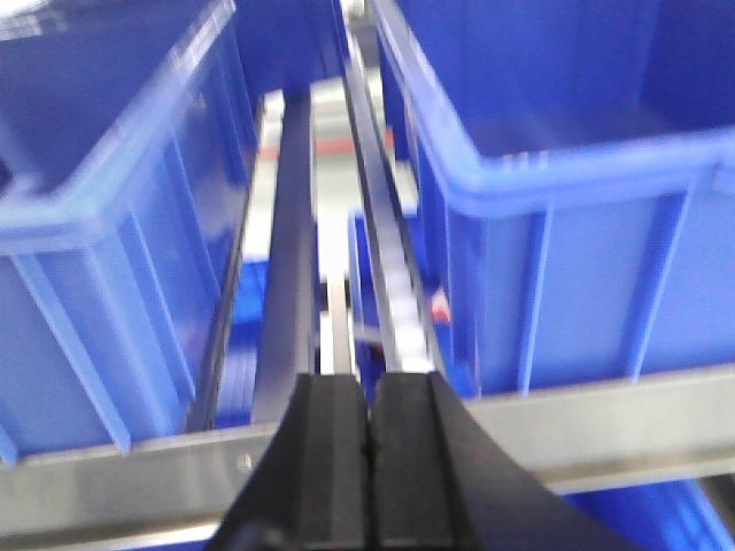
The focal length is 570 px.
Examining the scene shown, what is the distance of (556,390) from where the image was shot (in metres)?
0.346

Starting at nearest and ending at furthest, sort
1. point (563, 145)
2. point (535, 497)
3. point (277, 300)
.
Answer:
point (535, 497)
point (277, 300)
point (563, 145)

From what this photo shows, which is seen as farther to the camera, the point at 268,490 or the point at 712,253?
the point at 712,253

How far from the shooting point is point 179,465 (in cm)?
34.2

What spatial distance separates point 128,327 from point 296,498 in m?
0.249

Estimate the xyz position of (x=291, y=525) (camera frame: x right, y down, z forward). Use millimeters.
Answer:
(-9, 33, 71)

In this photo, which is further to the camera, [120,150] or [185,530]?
[185,530]

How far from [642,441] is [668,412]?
2.7 centimetres

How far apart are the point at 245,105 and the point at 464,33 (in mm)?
270

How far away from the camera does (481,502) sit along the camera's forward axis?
73 millimetres

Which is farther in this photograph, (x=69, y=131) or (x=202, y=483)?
(x=69, y=131)

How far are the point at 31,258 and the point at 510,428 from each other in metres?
0.279

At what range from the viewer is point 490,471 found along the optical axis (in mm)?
81

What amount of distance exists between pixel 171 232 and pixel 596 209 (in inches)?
9.81

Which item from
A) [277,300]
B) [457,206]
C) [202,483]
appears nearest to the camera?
[457,206]

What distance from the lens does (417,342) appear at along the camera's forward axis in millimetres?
385

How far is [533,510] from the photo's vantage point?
0.235ft

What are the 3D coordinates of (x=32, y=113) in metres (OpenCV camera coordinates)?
(-0.382, -0.165, 0.658)

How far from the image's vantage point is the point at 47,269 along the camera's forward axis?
0.860 ft

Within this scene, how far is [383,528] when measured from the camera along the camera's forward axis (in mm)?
73

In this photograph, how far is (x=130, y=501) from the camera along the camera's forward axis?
1.152ft

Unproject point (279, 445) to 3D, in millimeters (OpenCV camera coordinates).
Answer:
(-14, 30, 89)

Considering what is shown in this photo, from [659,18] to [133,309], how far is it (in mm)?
626
